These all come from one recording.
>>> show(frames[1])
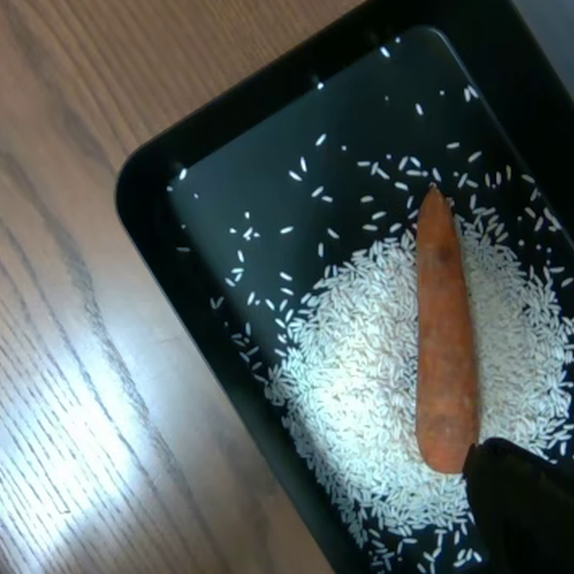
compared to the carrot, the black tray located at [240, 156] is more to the left in this shot.
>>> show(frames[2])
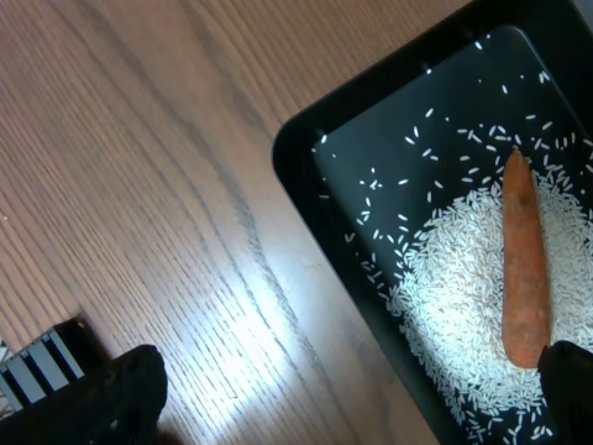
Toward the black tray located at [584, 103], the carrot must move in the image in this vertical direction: up.
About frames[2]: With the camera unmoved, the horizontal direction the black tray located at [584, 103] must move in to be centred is left.
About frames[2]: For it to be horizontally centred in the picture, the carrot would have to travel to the left.
